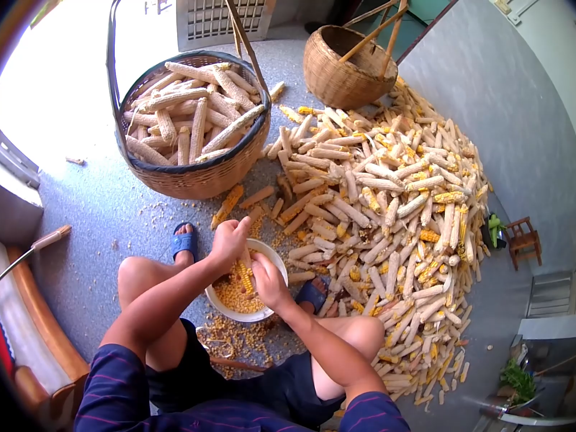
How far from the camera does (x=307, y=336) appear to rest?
14.89 inches

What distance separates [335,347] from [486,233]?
185.5 centimetres

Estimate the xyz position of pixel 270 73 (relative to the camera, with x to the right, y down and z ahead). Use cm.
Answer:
(-12.9, -86.7, 115.4)

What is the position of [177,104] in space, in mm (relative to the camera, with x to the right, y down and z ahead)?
(-325, -318, 525)

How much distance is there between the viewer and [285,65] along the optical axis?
1.211 m

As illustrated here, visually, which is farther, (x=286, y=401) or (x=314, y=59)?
(x=314, y=59)

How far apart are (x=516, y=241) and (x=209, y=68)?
3208 millimetres

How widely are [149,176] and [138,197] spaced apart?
0.446 meters

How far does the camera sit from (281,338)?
31.97 inches

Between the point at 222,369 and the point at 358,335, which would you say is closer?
the point at 358,335

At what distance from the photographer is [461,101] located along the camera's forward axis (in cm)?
123.6

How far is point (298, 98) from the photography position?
1.163 m

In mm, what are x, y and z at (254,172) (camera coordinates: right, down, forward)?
(-153, -197, 984)

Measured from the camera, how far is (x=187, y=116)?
568 millimetres

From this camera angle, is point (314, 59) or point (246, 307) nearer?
point (246, 307)

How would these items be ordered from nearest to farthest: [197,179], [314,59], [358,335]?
[358,335] < [197,179] < [314,59]

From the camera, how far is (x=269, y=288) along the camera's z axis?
39.9cm

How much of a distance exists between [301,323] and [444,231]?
69.6cm

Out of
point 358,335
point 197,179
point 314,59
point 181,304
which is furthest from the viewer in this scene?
point 314,59

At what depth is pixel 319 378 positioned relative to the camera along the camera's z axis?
404 millimetres

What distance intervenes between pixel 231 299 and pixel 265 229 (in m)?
0.339

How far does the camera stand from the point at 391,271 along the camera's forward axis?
0.813 m

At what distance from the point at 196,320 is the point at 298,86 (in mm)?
1343
